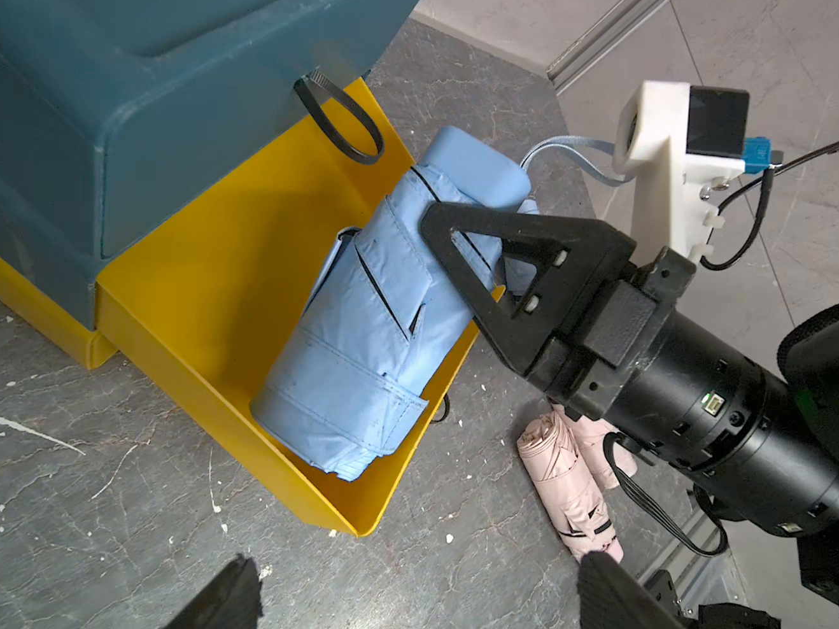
left/right distance from the fingertips to the light blue folded fabric umbrella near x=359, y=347
(Unit: inches)

Left: 1.1 inches

Does the TCP fall short of the light blue folded fabric umbrella after 8.1 inches along its heading?

No

